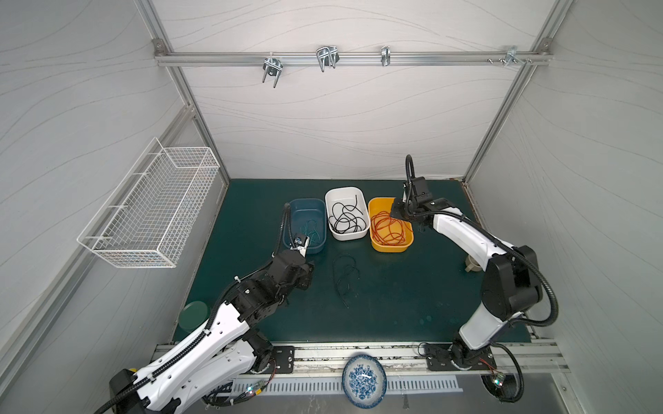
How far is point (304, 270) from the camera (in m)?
0.56
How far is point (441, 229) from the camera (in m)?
0.61
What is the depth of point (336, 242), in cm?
102.2
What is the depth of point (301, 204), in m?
1.07
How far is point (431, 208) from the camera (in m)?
0.65
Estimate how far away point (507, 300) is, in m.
0.47
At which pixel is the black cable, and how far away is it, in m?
(339, 286), 0.900 m
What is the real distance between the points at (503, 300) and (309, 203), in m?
0.76
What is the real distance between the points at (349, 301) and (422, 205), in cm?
42.7
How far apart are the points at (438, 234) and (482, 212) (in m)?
0.69
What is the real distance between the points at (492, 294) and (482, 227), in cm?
68.9
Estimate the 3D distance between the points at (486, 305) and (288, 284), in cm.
41.7
